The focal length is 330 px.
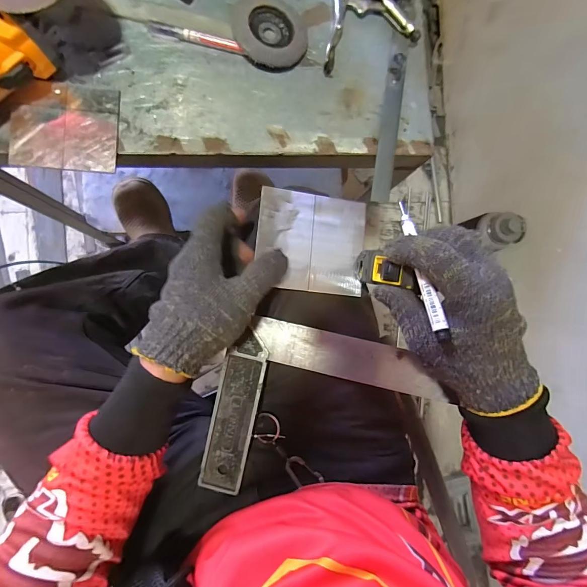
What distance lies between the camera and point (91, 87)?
38.7cm

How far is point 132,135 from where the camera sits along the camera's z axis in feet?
1.286

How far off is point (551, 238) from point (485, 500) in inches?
25.39

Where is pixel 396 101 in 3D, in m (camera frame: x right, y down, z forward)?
(0.135, -0.253, 0.437)

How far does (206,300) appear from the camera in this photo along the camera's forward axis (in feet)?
0.877

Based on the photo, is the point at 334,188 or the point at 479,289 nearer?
the point at 479,289

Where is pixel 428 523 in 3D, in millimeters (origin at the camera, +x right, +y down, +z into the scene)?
(157, 268, 387)

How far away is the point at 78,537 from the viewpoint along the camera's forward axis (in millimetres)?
245

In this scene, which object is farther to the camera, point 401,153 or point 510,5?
point 510,5

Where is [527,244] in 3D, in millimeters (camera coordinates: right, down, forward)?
(548, -115, 779)

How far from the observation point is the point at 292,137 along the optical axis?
0.420 m

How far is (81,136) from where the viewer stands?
1.246ft

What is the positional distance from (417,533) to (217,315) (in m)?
0.290

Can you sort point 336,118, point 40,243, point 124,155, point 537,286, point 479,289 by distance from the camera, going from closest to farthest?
point 479,289 → point 124,155 → point 336,118 → point 537,286 → point 40,243

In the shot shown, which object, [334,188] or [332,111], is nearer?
[332,111]

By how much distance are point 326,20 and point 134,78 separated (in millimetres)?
255

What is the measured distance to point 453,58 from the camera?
0.974m

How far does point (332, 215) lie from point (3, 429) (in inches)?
15.29

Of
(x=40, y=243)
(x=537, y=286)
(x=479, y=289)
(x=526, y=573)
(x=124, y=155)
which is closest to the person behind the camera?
(x=479, y=289)

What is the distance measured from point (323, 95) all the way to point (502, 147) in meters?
0.646

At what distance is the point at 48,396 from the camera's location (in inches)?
13.44

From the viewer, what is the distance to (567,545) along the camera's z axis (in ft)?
0.867

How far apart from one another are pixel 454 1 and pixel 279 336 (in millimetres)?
1143
